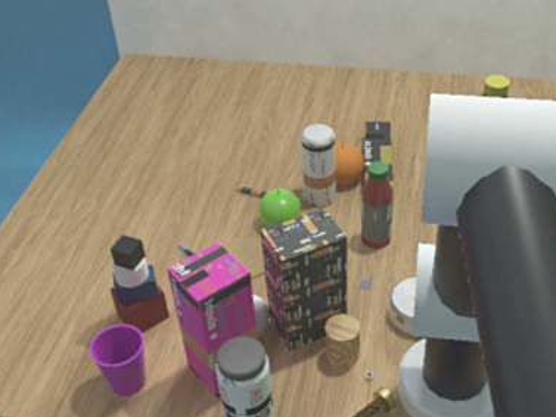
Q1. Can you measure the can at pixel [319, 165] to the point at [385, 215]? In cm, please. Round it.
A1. approx. 14 centimetres

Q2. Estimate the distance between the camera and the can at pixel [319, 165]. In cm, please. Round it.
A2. approx. 122 centimetres

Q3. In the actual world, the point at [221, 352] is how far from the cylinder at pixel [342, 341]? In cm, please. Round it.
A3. approx. 18 centimetres

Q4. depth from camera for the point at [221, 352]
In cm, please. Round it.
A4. approx. 89 centimetres

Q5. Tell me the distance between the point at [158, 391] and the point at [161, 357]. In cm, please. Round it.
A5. approx. 6 centimetres

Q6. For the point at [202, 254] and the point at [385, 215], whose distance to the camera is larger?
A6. the point at [385, 215]

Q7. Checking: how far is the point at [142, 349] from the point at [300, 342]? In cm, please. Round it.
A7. approx. 21 centimetres

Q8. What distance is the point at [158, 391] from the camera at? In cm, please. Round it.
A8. approx. 101 centimetres

